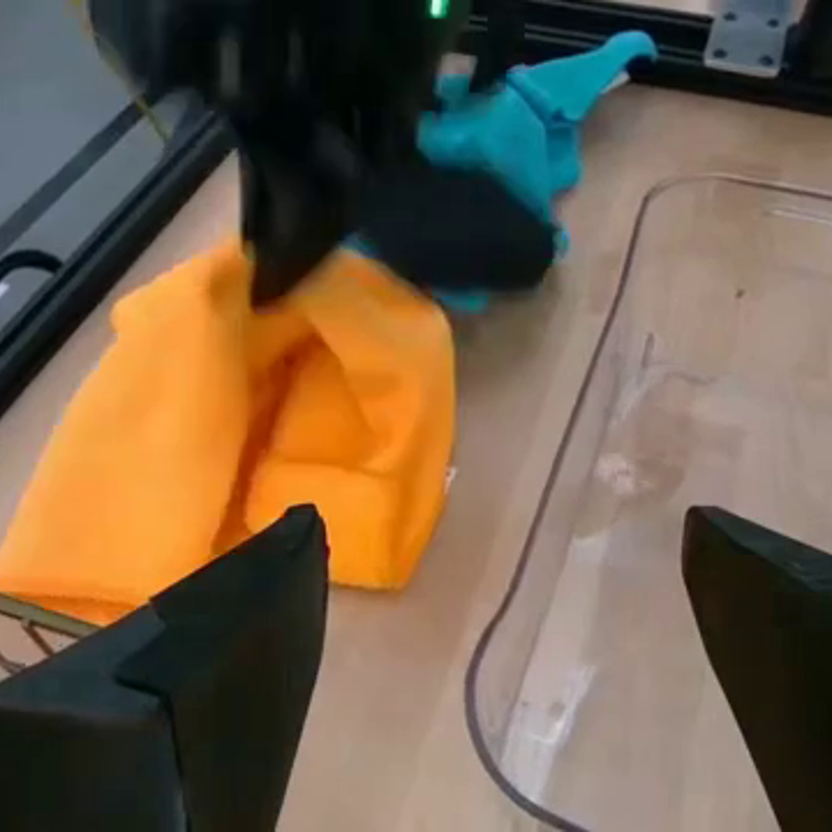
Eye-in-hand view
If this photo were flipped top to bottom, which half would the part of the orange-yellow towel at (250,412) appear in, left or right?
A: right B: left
B

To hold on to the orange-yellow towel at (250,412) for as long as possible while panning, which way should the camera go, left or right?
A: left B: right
A

